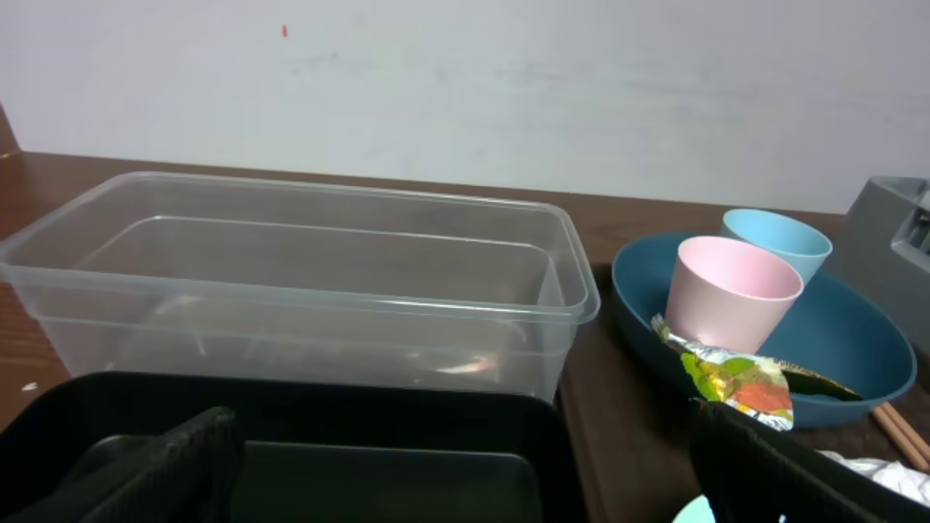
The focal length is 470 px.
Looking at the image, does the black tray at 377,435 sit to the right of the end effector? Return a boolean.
false
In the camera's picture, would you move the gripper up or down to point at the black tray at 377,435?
down
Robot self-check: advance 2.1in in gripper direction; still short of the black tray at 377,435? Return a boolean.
true
